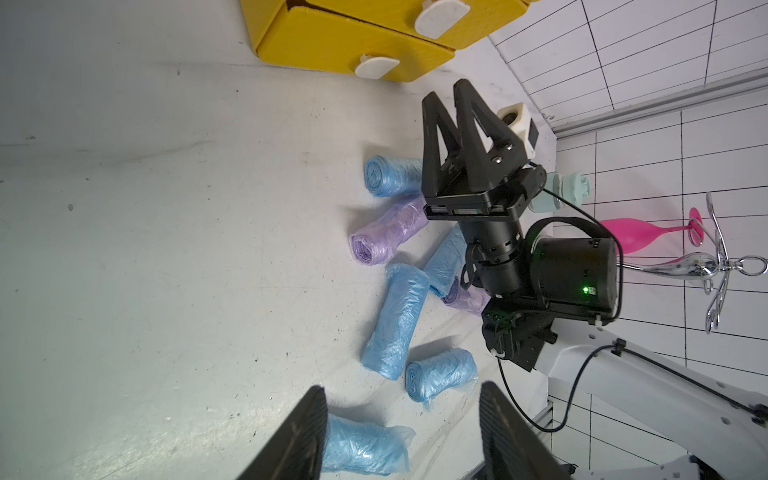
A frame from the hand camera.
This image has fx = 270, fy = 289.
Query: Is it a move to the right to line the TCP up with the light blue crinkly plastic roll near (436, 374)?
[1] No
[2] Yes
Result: 2
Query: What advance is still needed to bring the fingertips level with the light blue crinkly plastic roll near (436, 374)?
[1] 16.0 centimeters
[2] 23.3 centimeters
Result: 1
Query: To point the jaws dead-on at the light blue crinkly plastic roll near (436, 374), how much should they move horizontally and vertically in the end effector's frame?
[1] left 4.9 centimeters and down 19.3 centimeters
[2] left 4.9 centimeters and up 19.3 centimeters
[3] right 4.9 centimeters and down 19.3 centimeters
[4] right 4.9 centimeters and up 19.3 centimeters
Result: 3
